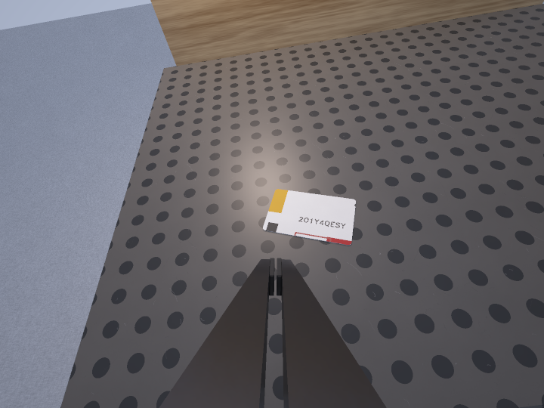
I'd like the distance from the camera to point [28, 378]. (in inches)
39.3 inches
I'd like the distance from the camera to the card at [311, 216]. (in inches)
10.5 inches
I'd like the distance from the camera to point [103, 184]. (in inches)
62.7 inches
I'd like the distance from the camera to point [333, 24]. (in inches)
23.3 inches
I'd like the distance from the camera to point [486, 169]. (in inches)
10.9 inches
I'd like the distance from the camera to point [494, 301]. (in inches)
8.0 inches
